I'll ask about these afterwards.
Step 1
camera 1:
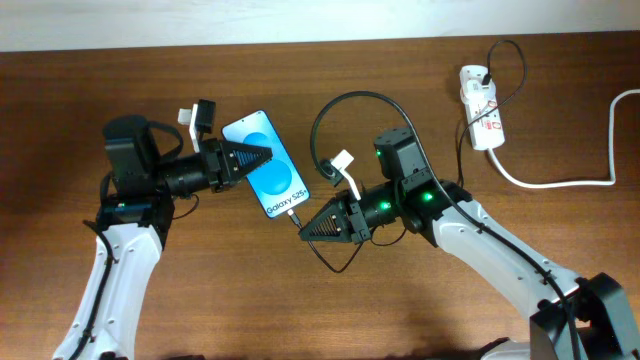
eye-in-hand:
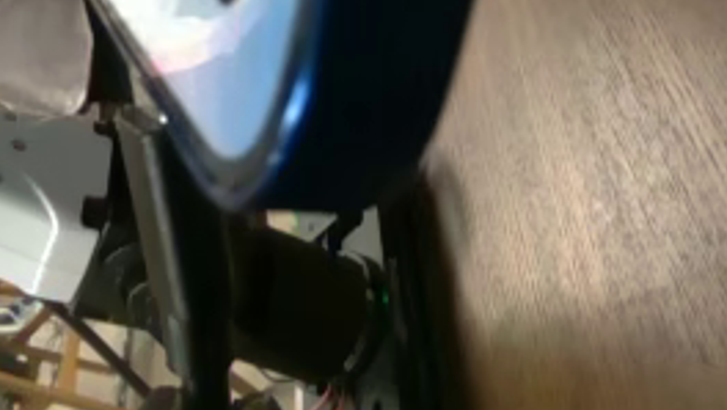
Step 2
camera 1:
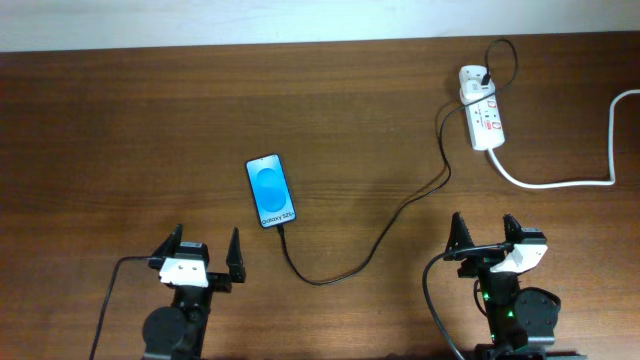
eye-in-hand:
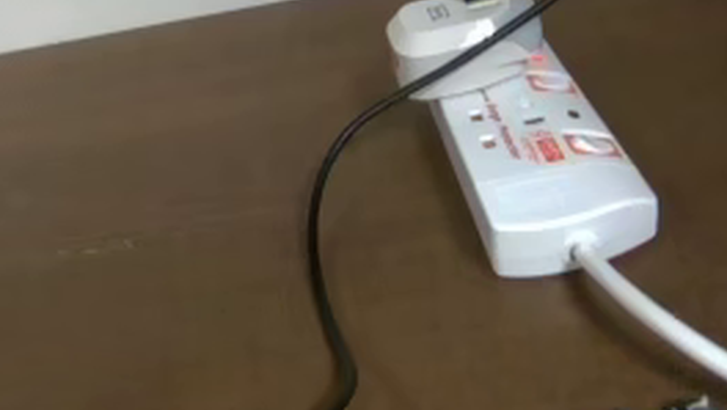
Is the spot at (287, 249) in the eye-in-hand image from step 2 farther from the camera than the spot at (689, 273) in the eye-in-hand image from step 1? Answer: yes
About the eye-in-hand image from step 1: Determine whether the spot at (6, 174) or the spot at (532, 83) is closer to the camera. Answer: spot at (6, 174)
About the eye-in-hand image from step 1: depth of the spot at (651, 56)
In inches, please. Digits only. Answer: 15.2
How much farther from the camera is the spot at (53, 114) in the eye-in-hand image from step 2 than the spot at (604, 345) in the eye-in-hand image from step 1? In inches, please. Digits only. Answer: 6.9
